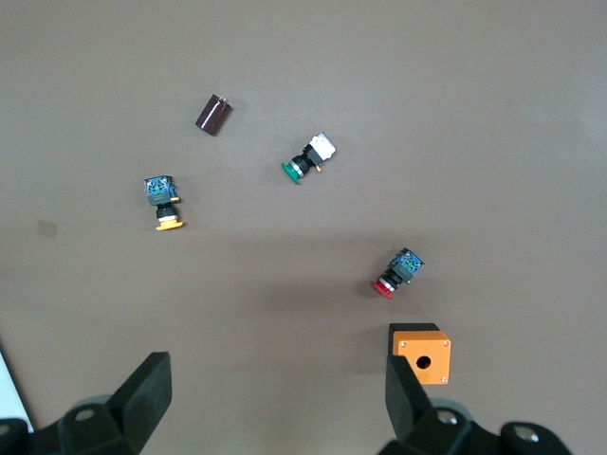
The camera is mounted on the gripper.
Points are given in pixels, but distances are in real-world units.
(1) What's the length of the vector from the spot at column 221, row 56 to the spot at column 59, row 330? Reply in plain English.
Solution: The distance from the spot at column 221, row 56 to the spot at column 59, row 330 is 50.8cm.
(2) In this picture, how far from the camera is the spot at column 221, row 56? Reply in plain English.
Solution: Measured from the camera, the spot at column 221, row 56 is 53.1cm away.
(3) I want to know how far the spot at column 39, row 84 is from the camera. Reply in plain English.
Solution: In camera coordinates, the spot at column 39, row 84 has a depth of 53.7cm.
